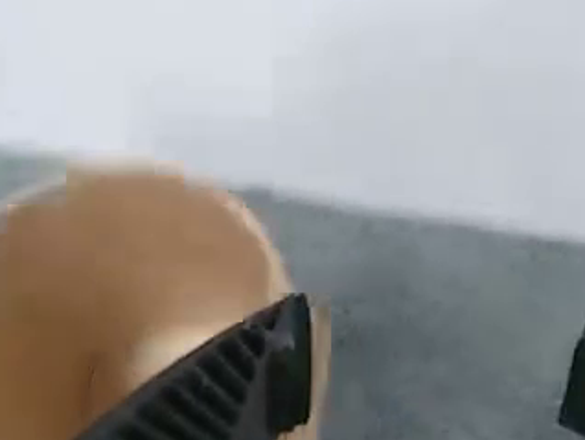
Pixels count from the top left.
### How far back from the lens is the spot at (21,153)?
I'd say 18.5 inches.

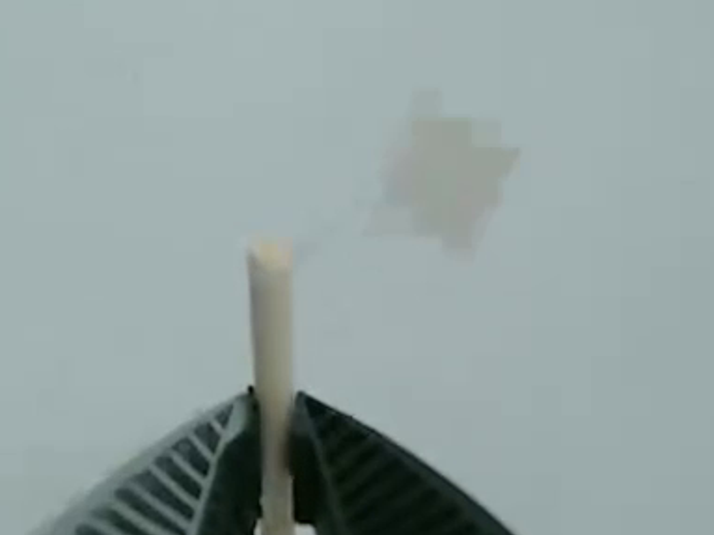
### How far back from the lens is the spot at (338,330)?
I'd say 15.2 inches.

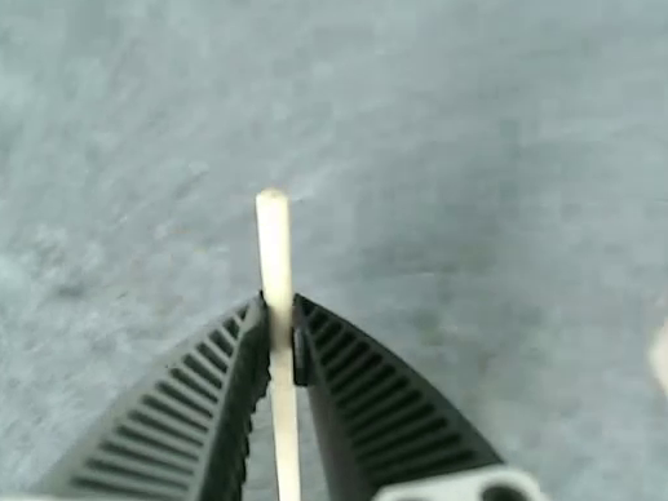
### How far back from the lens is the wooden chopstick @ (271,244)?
I'd say 4.5 inches.

